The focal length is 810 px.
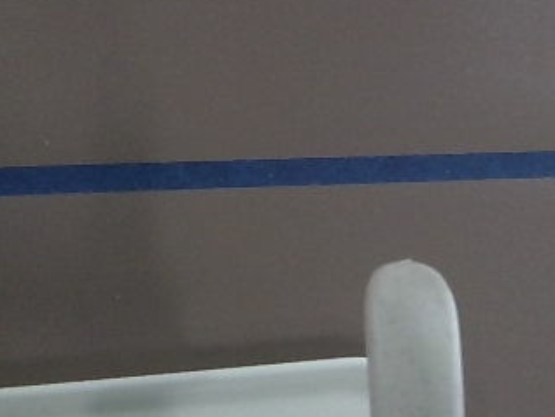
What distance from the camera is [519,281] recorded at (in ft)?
0.928

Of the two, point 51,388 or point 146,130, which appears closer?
point 51,388

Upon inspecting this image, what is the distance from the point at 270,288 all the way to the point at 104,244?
5.8 cm

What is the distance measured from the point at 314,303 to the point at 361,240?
2.7 cm

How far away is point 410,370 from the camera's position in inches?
4.61

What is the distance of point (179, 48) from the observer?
0.293 m

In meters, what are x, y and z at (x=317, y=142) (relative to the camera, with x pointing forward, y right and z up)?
(0.289, 0.014, 0.023)

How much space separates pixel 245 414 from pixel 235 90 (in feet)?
0.366

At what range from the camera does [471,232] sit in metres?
0.285

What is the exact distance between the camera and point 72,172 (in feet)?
0.939

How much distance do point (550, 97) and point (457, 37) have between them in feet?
0.134

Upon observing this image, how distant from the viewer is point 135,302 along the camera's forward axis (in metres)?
0.279

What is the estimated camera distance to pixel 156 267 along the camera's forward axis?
28.1cm

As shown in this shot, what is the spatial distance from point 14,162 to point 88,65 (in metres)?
0.041

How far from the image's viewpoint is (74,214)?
28.4 centimetres

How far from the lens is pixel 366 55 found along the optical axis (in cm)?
29.4

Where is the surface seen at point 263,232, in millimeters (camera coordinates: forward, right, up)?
(284, -5, -8)

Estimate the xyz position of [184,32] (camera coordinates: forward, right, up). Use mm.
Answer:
(294, -33, 63)

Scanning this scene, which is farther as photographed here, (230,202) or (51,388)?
(230,202)

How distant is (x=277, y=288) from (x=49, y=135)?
9.4 centimetres

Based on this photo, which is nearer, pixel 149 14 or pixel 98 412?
pixel 98 412
